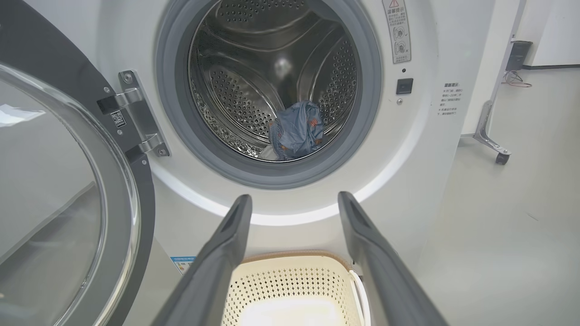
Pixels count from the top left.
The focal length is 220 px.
For this image, determine the depth of the spot at column 495, row 230. I need it in m.
0.67

Could you estimate how far the washing machine door at column 68, row 180 is from the camera (m)?
0.24

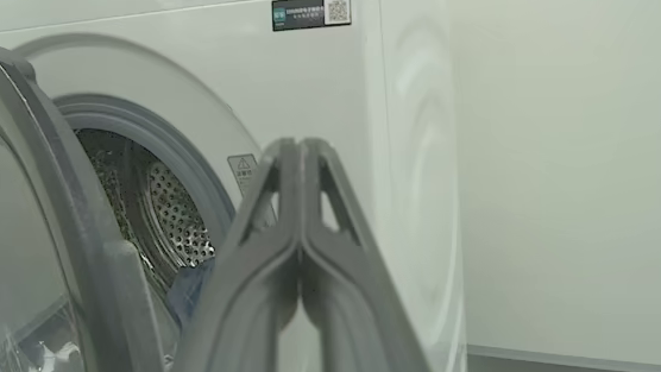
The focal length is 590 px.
For this image, determine the depth of the big white front-loading washing machine at column 231, row 33. I need it in m.
0.45

Could you estimate how far the spot at column 498, row 175 is from the camera (m)?
1.05

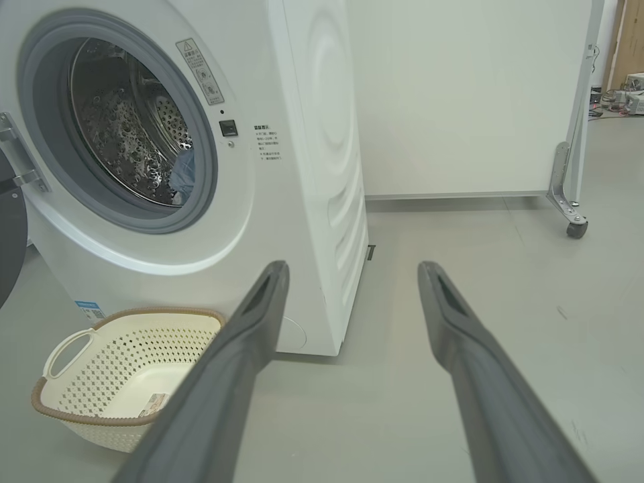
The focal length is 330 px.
For this image, determine the depth of the spot at column 128, row 426. I need it in m.
0.47

Could you estimate how far the castor leg at column 571, row 215 is from the camera (m)?
0.91

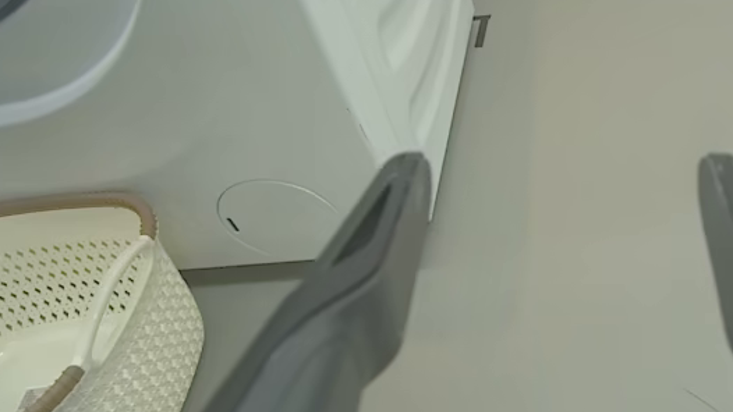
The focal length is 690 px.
For this image, determine the depth of the spot at column 502, row 366. I need it in m.
0.58

Could you estimate how far the spot at column 503, row 407 is from the camera (m)?
0.55

